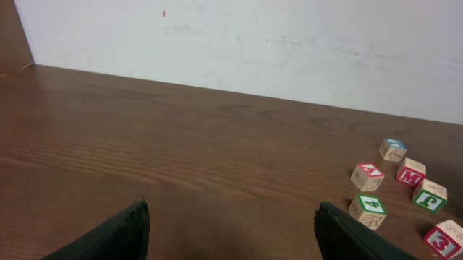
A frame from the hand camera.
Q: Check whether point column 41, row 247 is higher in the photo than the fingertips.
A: Nope
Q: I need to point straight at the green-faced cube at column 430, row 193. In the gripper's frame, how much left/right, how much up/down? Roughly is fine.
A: 0.28 m to the right, 0.15 m down
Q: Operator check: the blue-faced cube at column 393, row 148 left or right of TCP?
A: Right
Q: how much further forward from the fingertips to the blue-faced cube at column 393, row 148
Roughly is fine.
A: 0.29 m
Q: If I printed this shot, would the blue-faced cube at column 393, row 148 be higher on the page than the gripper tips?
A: Yep
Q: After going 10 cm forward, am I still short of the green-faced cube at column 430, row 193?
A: Yep
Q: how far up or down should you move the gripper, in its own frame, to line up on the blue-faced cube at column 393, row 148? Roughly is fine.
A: 0.14 m down
